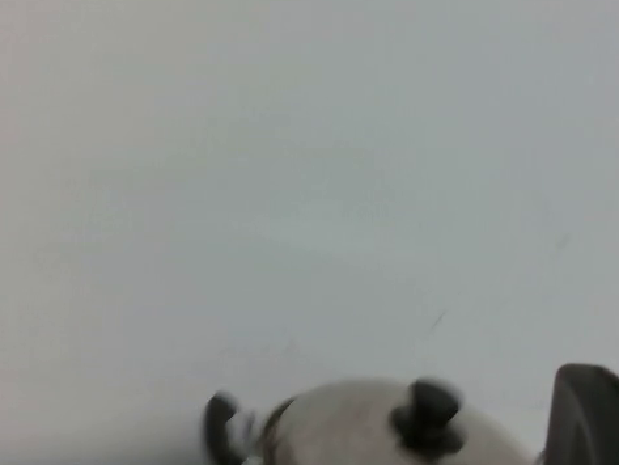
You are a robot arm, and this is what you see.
Question: Not the pixel distance, the real one: how far is the lid at [350, 453] from the spot at pixel [296, 87]? Give it in centimetres. A rough figure will do. Spell it out.
Answer: Twenty-nine centimetres.

Question: how far between the spot at pixel [445, 164] and the spot at pixel [165, 355]
Give it in centimetres. A rough figure will do. Spell it out.
Answer: Thirty centimetres.

Question: Is the spot at pixel [1, 401] in front of the lid at [350, 453], as seen from the camera?
Answer: No.

Question: Quick one: depth of the spot at pixel [168, 447]? Give it in centimetres. A rough figure will do. Spell it out.
Answer: Seventy-five centimetres.

Question: Find the distance between the spot at pixel [93, 431] and the camera. Give it in centimetres. A rough figure will do. Spell it out.
Answer: Seventy-two centimetres.

Question: What depth would a depth sensor at the camera report for the spot at pixel [195, 201]? Give it in centimetres. A rough figure will do. Spell it out.
Answer: Sixty-six centimetres.

